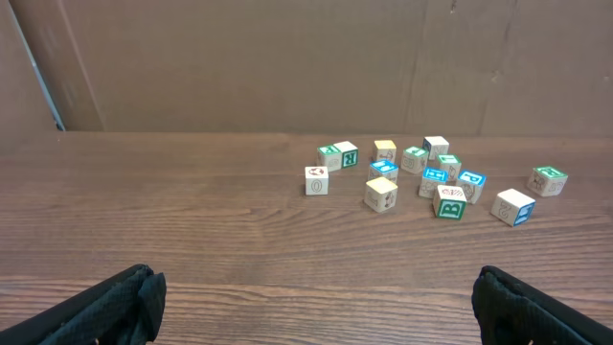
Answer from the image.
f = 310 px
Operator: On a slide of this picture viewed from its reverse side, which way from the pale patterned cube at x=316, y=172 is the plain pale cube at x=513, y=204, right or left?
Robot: left
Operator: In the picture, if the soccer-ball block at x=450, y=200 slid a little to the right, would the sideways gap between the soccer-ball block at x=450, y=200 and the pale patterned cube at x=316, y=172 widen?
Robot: yes
